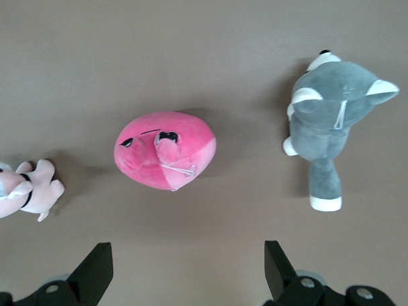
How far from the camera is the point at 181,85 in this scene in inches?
20.81

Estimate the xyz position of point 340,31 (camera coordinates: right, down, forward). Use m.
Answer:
(0.253, -0.225, 0.472)

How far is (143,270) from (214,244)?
20.3 cm

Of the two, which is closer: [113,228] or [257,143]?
[257,143]

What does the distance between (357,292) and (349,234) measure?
578 mm

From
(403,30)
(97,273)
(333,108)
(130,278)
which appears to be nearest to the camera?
(97,273)

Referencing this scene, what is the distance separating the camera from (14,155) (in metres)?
0.613

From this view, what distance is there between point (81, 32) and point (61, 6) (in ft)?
0.196

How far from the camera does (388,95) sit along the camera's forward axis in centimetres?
34.6

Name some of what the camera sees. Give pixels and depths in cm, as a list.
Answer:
- pale pink-and-white plush (20,189): 47.0 cm
- husky plush (328,121): 38.4 cm

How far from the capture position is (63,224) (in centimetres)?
65.4

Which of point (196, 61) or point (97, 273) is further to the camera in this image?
point (196, 61)

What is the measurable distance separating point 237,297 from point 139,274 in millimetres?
261

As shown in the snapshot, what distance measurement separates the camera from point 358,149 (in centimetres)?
52.9

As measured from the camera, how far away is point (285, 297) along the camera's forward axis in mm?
96

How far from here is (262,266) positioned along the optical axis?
2.076ft

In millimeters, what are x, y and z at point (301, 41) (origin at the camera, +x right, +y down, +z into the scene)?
(185, -212, 483)

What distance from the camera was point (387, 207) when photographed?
1.829ft
